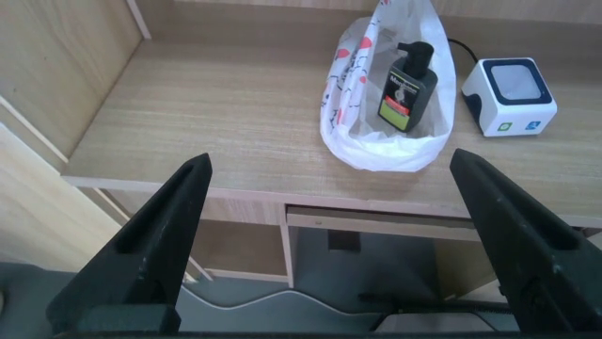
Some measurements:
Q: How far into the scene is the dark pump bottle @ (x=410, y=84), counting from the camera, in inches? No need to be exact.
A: ~16 in
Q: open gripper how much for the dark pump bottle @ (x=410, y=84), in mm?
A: ~61 mm
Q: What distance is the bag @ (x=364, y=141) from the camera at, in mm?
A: ~380 mm
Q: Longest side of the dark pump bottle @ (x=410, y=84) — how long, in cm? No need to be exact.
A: ~13 cm
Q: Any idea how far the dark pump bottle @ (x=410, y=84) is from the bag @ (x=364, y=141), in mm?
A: ~108 mm
